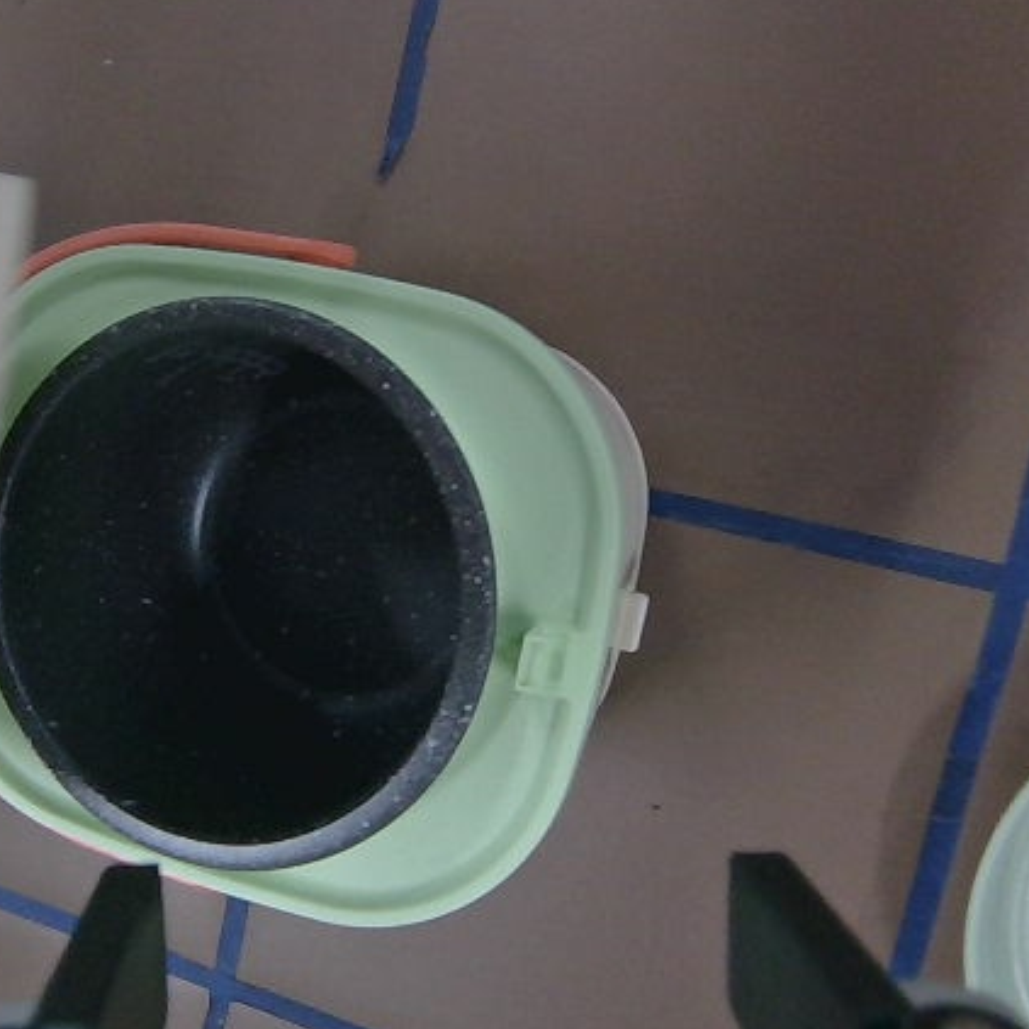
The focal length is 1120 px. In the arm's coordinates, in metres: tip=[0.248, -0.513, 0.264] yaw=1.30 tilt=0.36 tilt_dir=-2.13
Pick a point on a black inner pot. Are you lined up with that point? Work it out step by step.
Black inner pot: at (220, 614)
Spot straight below the gripper: (567, 750)
Gap right in the picture ≈ -0.137 m
Gap up in the picture ≈ 0.018 m
Picture right, in the arm's axes = (cos(yaw), sin(yaw)) = (cos(1.30), sin(1.30)) = (0.267, 0.964)
Picture up, in the arm's axes = (-sin(yaw), cos(yaw)) = (-0.964, 0.267)
Move = gap right × picture right + gap up × picture up = -0.137 × (0.267, 0.964) + 0.018 × (-0.964, 0.267) = (-0.054, -0.127) m
Goal = tip + move = (0.248, -0.513) + (-0.054, -0.127) = (0.194, -0.640) m
Length of the move = √((-0.054)² + (-0.127)²) = 0.138 m
Lined up (within 0.02 m)? 0.138 ≥ 0.02, so no
